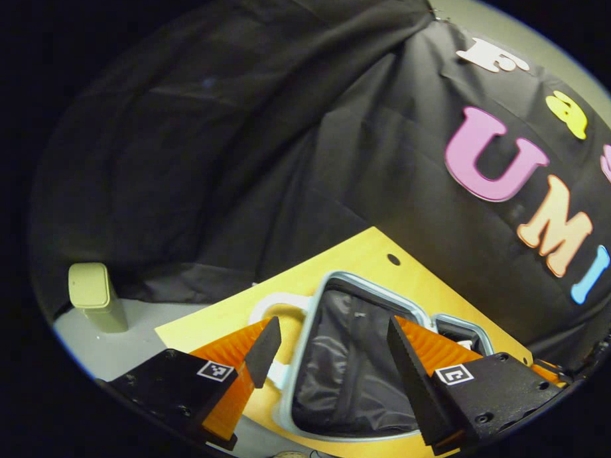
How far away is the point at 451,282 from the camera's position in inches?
24.21

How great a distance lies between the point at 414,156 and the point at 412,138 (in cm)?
6.9

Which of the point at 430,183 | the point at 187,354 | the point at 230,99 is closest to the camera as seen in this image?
the point at 187,354

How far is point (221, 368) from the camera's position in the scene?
6.6cm

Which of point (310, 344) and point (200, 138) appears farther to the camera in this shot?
point (200, 138)

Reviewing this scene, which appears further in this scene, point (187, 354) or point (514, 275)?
point (514, 275)

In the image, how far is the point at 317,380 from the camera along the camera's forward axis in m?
0.182

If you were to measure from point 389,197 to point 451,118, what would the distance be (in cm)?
39.1

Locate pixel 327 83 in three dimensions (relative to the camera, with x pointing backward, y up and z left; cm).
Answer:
(-53.9, 54.0, -4.6)

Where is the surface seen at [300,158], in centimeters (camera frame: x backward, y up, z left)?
(-73.1, 28.8, 2.6)

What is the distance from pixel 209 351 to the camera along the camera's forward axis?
0.085 metres

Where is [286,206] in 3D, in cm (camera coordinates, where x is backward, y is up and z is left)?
(-82.9, 10.0, 7.7)

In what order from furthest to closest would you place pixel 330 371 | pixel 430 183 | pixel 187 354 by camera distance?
pixel 430 183 → pixel 330 371 → pixel 187 354

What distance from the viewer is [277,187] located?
75.6 centimetres

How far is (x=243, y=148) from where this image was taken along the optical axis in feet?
1.883

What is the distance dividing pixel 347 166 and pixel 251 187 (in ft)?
1.146

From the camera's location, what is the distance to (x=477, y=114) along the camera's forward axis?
40.4 centimetres

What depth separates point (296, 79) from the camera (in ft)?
1.551

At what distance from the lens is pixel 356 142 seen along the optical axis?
674mm

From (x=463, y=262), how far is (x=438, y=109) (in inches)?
23.70

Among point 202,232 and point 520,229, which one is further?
point 202,232

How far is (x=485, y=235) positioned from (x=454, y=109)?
49.1cm

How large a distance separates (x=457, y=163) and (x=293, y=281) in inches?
24.06
